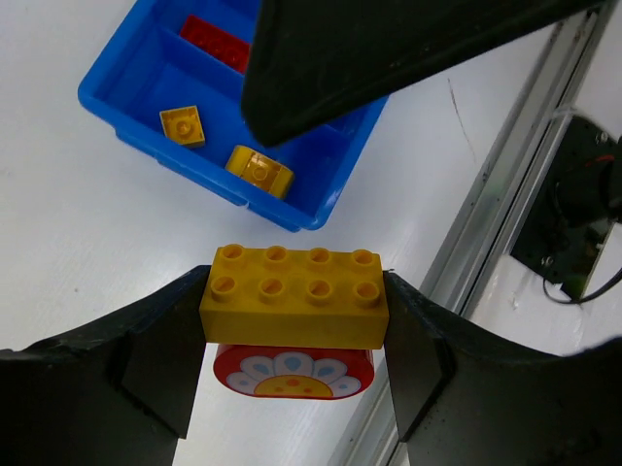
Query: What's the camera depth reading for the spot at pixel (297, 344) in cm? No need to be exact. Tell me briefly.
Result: Around 13 cm.
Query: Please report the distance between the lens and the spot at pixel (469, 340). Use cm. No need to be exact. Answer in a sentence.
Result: It's 8 cm away.
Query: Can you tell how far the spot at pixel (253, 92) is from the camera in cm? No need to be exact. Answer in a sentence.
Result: Its depth is about 8 cm.
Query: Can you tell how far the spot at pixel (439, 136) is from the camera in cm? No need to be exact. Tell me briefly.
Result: Around 42 cm.
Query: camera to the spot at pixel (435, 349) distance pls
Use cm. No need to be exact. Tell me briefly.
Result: 8 cm, roughly.
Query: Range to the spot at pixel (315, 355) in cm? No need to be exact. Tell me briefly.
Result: 14 cm from the camera.
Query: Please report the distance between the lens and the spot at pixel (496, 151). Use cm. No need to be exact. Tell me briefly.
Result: Roughly 45 cm from the viewpoint.
